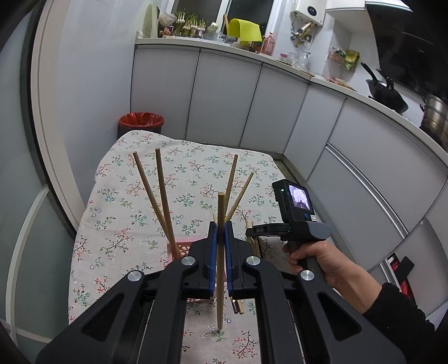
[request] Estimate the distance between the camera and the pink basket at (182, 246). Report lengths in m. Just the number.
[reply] 0.235
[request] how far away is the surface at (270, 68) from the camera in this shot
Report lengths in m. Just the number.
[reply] 0.912
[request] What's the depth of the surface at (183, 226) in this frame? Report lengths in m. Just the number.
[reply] 0.367
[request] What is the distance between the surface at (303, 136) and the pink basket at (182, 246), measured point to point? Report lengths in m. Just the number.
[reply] 1.195
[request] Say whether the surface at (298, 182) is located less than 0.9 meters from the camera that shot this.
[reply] no
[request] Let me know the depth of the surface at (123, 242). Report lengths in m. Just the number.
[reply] 0.295
